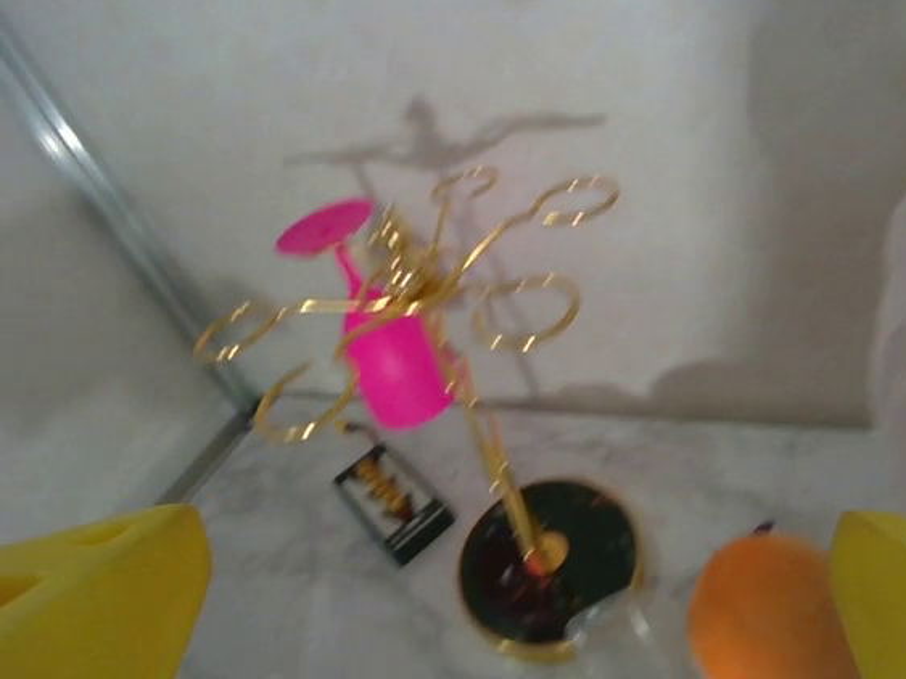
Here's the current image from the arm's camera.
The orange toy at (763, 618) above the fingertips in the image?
no
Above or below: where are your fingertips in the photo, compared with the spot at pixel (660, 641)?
above
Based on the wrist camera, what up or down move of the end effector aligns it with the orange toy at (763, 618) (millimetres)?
240 millimeters down
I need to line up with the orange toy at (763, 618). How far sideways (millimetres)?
138 millimeters to the right
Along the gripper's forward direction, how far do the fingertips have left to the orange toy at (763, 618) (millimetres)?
approx. 178 millimeters
